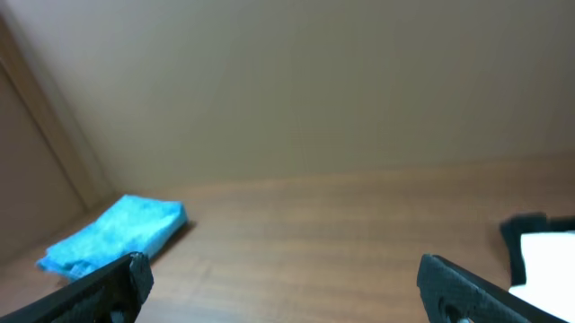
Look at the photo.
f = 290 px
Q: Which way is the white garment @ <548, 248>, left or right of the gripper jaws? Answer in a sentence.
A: Relative to my fingers, the white garment @ <548, 248> is on my right.
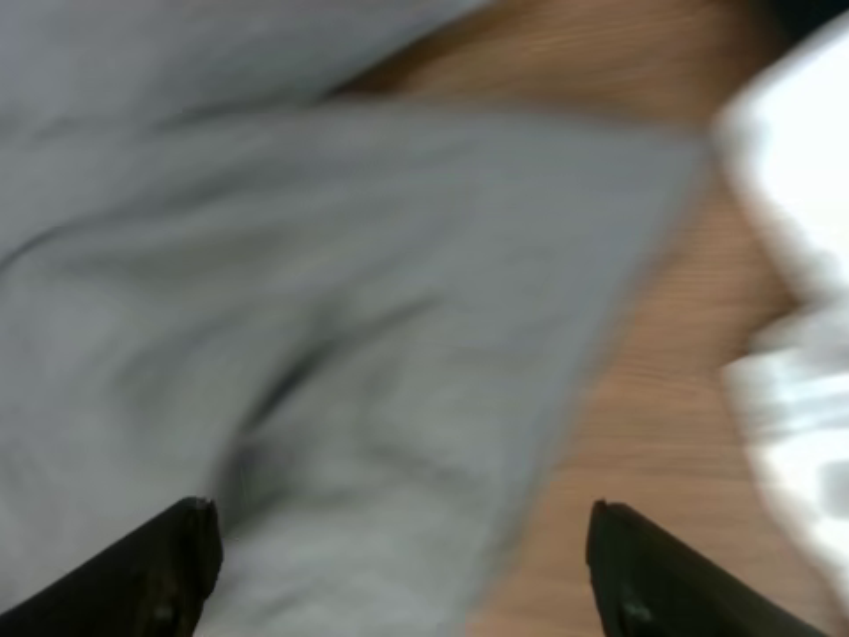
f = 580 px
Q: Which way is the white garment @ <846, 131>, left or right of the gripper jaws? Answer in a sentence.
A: Relative to my fingers, the white garment @ <846, 131> is on my right.
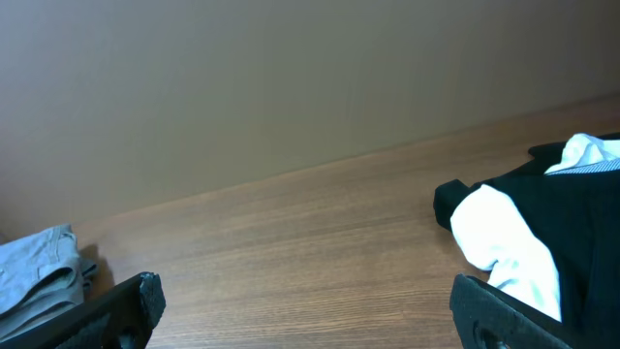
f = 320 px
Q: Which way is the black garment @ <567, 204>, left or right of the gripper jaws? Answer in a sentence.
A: Relative to my fingers, the black garment @ <567, 204> is on my right.
